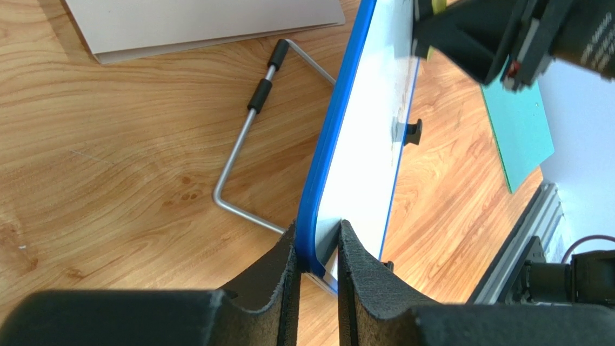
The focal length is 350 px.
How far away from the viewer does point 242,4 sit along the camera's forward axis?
272 mm

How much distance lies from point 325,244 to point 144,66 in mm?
173

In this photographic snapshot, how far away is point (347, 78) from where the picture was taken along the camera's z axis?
0.131 m

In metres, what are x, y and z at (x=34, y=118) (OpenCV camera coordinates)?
(-0.140, -0.028, 0.184)

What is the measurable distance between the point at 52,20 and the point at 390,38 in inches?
7.22

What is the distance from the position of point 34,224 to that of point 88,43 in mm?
97

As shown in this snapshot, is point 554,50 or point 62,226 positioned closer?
point 62,226

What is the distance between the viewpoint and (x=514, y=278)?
527mm

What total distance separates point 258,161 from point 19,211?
0.141m

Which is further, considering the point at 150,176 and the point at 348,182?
the point at 150,176

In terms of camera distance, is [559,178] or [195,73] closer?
[195,73]

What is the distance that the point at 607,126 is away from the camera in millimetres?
653

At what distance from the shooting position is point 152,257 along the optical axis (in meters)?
0.209

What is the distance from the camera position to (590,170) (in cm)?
69.6

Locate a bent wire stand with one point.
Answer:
[240, 142]

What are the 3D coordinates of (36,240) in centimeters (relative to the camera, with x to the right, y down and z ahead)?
(-13.4, 3.4, 17.7)

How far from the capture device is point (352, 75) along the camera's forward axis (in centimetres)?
13.2

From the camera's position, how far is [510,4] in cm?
21.8
